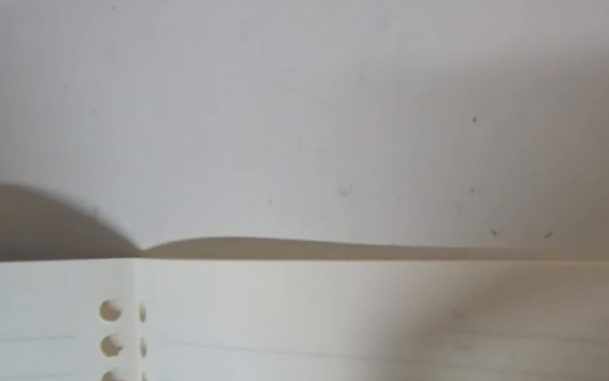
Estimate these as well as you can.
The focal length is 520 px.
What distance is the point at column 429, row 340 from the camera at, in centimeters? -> It's roughly 11.1 cm from the lens.
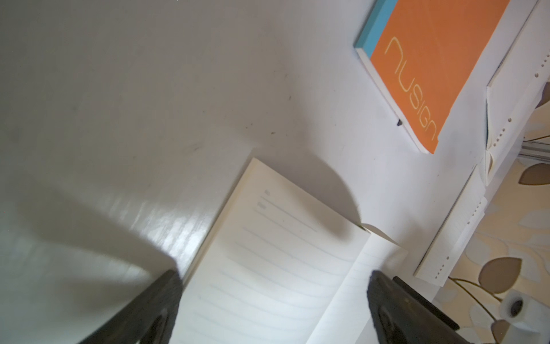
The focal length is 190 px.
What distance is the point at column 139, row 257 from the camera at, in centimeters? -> It's roughly 8.4 cm from the lens.
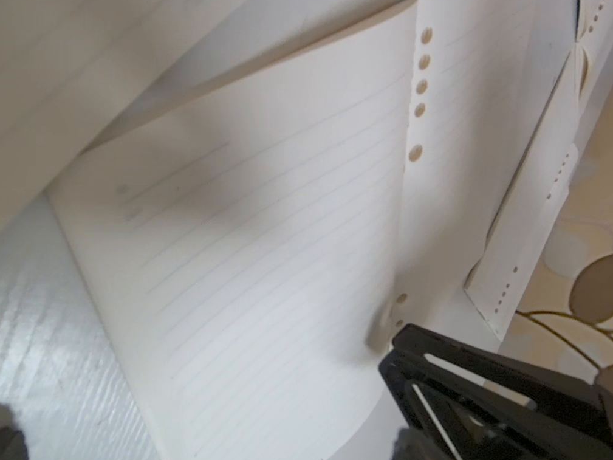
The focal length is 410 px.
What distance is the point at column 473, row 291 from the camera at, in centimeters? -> It's roughly 40.9 cm from the lens.
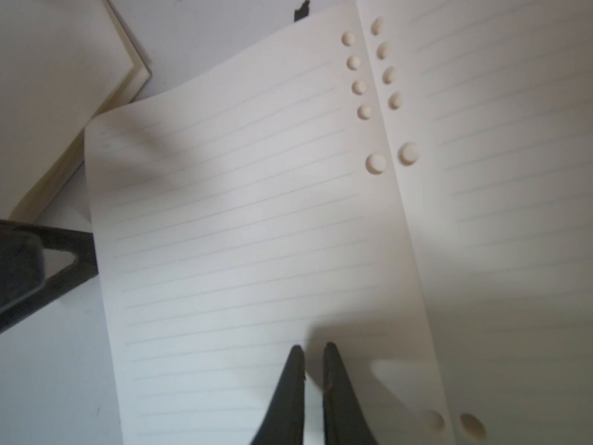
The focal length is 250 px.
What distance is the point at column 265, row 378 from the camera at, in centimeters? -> It's roughly 10.6 cm from the lens.
